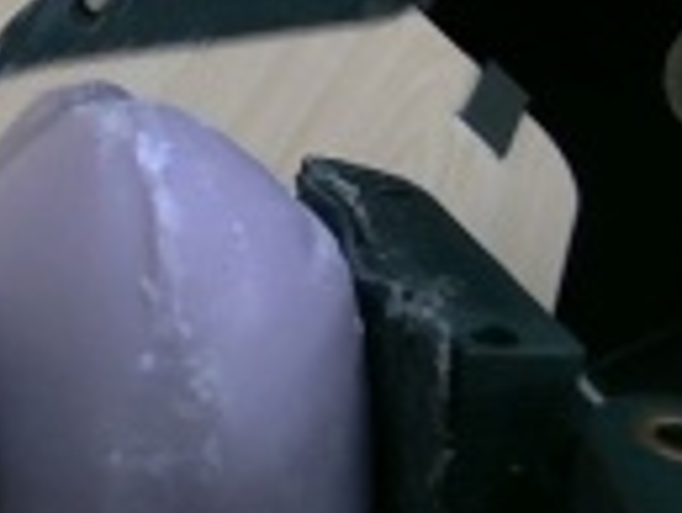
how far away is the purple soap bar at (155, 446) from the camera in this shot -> Roughly 70 millimeters
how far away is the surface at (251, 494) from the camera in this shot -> Roughly 72 millimeters
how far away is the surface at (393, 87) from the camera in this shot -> Roughly 404 millimeters
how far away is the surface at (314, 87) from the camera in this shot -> Roughly 370 millimeters
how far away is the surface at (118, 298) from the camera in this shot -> Roughly 73 millimeters
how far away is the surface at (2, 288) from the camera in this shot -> Roughly 78 millimeters
